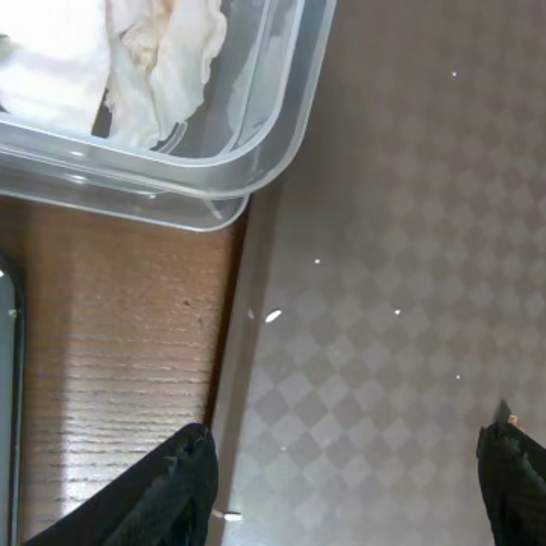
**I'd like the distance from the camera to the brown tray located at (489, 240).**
24.8 cm

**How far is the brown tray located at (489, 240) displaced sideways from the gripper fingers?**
7.4 cm to the right

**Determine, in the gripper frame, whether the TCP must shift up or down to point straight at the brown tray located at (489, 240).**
down

